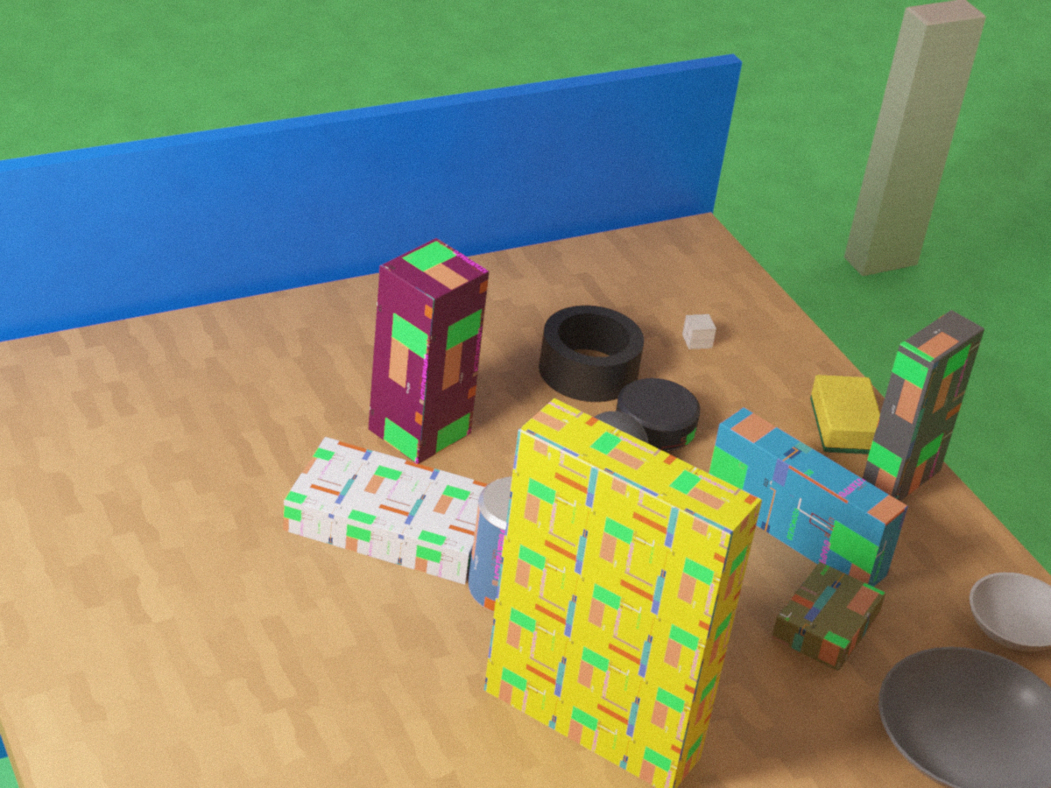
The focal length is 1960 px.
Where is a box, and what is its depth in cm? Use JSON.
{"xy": [386, 509], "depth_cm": 181.4}
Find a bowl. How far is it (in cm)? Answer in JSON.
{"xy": [969, 719], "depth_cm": 173.1}
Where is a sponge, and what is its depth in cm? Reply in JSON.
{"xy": [845, 413], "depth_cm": 201.3}
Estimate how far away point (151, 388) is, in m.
1.979
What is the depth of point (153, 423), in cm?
193.7
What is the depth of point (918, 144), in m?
3.297
